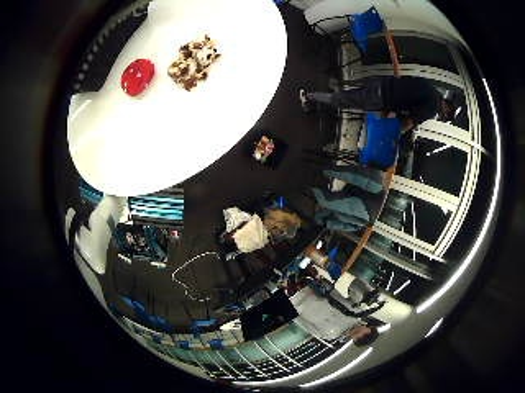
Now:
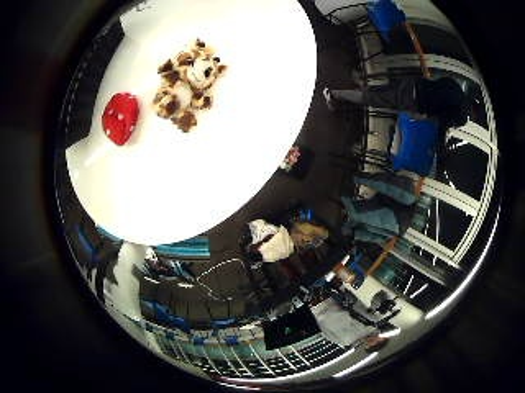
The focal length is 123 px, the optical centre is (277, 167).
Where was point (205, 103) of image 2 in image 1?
[202, 77]
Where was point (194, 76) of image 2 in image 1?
[201, 56]
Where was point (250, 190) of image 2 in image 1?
[225, 146]
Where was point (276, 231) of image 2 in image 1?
[250, 218]
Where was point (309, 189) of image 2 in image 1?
[282, 181]
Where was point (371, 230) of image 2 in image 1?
[342, 219]
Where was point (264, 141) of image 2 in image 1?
[240, 109]
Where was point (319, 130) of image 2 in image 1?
[293, 127]
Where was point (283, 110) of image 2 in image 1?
[255, 89]
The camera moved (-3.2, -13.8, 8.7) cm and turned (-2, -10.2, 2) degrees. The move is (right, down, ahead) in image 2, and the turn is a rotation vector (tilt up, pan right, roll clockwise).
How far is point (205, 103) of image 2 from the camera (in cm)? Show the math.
Same point in image 1: (202, 77)
Lens distortion: too large to triangulate
Depth ≈ 20.3 cm
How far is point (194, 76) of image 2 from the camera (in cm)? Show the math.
Same point in image 1: (201, 56)
Lens distortion: too large to triangulate
Depth ≈ 14.0 cm
